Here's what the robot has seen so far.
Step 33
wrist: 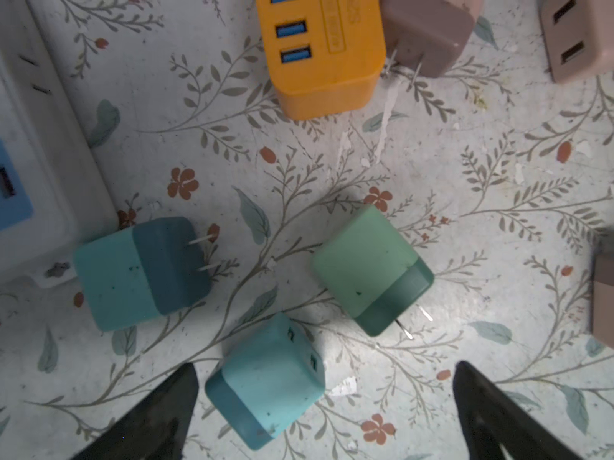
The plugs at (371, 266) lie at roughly 4.5 in from the camera.
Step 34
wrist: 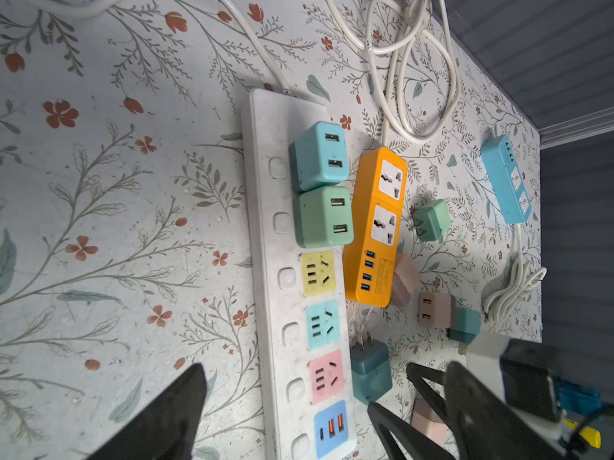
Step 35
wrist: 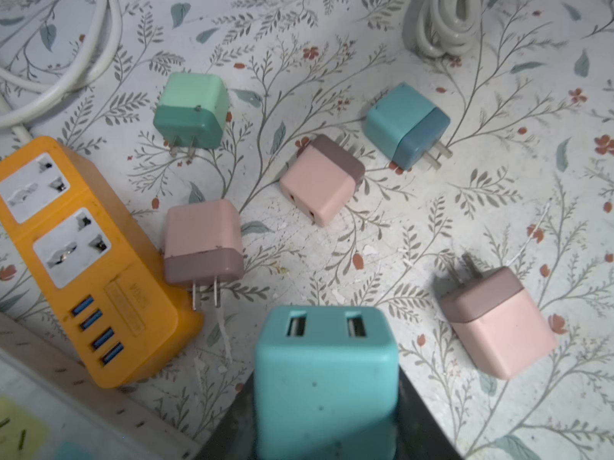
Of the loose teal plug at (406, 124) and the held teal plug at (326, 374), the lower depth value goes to the held teal plug.
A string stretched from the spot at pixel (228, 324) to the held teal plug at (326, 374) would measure 4.7 in.
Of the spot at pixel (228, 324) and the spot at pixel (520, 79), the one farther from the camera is the spot at pixel (520, 79).
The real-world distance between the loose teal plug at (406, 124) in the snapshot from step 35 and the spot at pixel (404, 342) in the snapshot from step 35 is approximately 5.4 in.
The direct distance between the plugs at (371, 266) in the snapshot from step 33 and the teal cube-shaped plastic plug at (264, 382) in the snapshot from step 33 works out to 2.7 in.
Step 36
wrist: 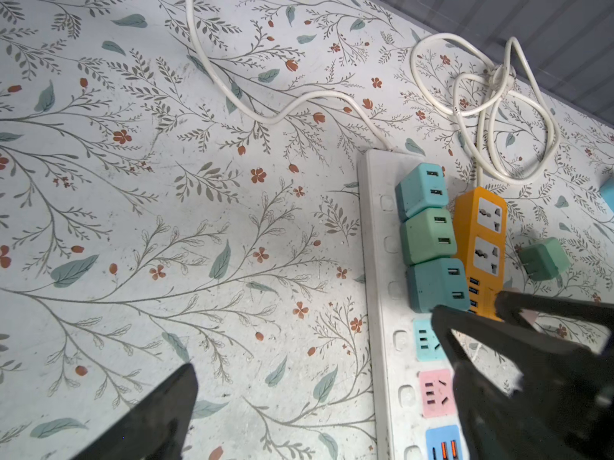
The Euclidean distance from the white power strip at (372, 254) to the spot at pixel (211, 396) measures 7.1 in.
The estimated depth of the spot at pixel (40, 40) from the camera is 10.4 in.
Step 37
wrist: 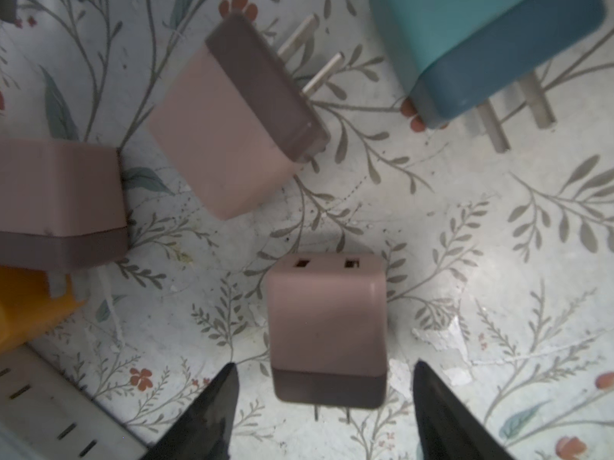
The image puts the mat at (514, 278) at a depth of 3.7 in.
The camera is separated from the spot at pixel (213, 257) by 4.7 in.
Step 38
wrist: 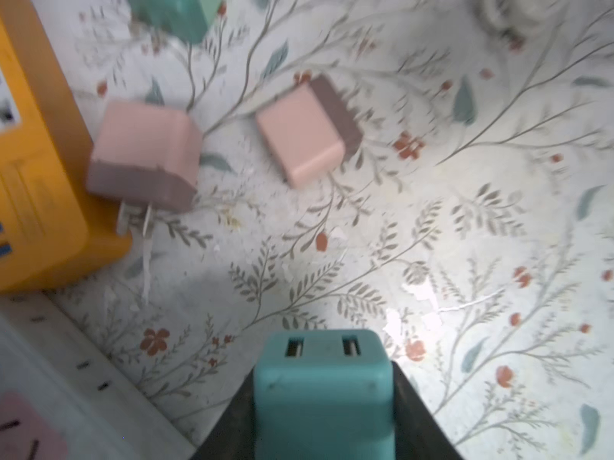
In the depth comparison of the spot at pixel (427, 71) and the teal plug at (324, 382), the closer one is the teal plug at (324, 382).
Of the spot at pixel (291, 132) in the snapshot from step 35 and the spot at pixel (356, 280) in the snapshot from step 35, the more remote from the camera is the spot at pixel (291, 132) in the snapshot from step 35.
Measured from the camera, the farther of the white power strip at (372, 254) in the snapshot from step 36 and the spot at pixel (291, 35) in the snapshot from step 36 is the spot at pixel (291, 35) in the snapshot from step 36.
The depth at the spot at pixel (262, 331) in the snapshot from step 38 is 5.7 in.
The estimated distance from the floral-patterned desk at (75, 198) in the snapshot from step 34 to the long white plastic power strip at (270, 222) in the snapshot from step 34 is 4.8 in.
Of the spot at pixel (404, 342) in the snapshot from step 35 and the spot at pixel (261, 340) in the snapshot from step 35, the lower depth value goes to the spot at pixel (261, 340) in the snapshot from step 35.
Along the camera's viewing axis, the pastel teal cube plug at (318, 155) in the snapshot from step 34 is 7.1 in out.
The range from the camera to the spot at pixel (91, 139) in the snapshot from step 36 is 9.8 in.
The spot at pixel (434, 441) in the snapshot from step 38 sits 2.3 in from the camera.
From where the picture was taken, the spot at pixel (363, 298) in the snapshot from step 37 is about 3.2 in away.
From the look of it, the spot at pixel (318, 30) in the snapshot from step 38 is 6.6 in from the camera.
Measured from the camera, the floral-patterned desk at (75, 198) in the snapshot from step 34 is 6.8 in away.
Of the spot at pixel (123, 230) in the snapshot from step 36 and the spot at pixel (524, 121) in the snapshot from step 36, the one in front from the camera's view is the spot at pixel (123, 230) in the snapshot from step 36.
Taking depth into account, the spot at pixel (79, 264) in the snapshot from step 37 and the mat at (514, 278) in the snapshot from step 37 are 6.5 in apart.
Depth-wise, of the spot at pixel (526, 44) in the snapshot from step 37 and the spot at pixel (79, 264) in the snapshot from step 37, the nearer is the spot at pixel (526, 44) in the snapshot from step 37.
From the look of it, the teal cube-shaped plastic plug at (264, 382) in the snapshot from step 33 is 4.6 in from the camera.
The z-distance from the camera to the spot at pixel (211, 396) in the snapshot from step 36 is 8.5 in.
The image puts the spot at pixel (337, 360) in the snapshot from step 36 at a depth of 9.5 in.
